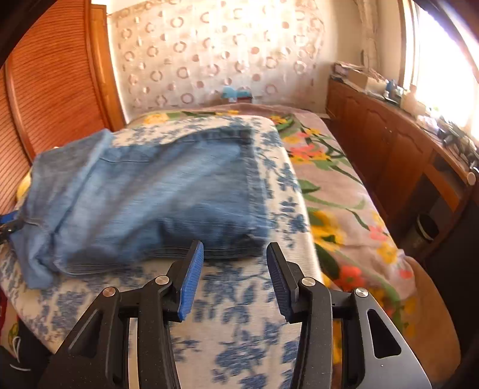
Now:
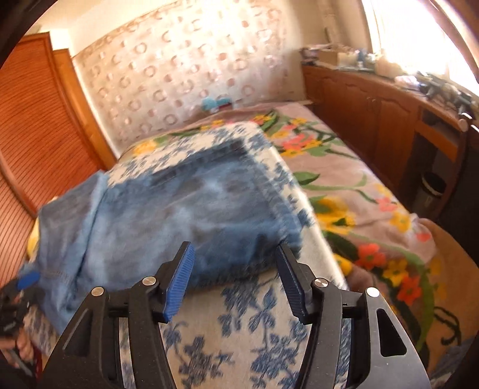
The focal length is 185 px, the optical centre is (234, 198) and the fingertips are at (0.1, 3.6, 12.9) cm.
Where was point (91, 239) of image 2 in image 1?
[80, 195]
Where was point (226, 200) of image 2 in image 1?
[213, 182]
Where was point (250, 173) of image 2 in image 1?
[245, 164]
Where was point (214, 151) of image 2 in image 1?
[220, 131]
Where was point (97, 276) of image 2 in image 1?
[78, 234]
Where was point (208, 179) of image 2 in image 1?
[205, 160]
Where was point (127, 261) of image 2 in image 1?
[110, 225]
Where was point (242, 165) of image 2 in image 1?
[241, 155]
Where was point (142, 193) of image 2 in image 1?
[142, 161]
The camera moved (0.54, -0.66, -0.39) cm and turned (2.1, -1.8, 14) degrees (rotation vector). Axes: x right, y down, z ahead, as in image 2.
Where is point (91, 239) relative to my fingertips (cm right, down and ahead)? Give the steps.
Same point in image 1: (80, 195)
Lens distortion: too large to triangulate
Depth ~ 20.4 cm
Right of the camera ~ -20.7 cm
Down from the camera ~ 5.9 cm
From the fingertips = (right, down, depth) - fingertips = (-20.7, 5.9, 20.4) - (0.1, 3.6, 12.9) = (-20.8, 2.3, 7.5) cm
If I closed now, would that point be between the fingertips? no
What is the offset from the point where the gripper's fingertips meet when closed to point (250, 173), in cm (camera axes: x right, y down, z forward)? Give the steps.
Same point in image 1: (245, 164)
Lens distortion: small
With the camera's turn undone = (245, 164) rotated by (-2.1, 1.8, -14) degrees = (243, 169)
Parallax in x = 243 - 250 = -7 px, too small to triangulate
Depth ~ 24.4 cm
Right of the camera = (x - centre x) * depth / focal length = (250 - 234) * 24.4 / 185 = 2.1 cm
Down from the camera = (y - centre y) * depth / focal length = (173 - 198) * 24.4 / 185 = -3.3 cm
From the fingertips = (right, down, depth) - fingertips = (2.1, -3.3, 24.4) - (0.1, 3.6, 12.9) = (2.0, -6.9, 11.5) cm
If I closed now, would that point be between the fingertips? no
